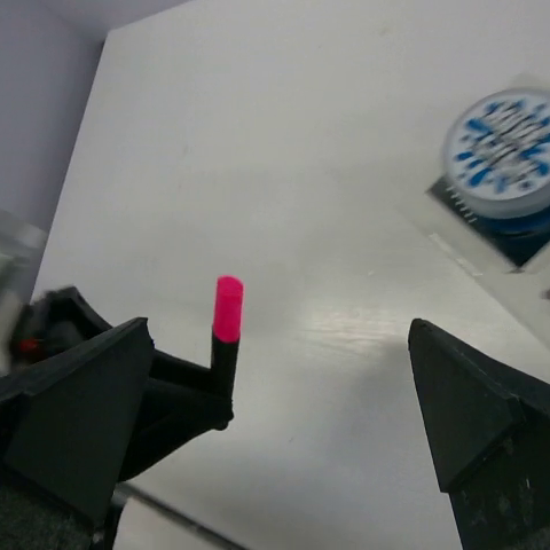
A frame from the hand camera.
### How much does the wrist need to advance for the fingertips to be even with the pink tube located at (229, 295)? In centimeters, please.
7.7

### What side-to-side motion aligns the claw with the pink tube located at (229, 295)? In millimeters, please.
34 left

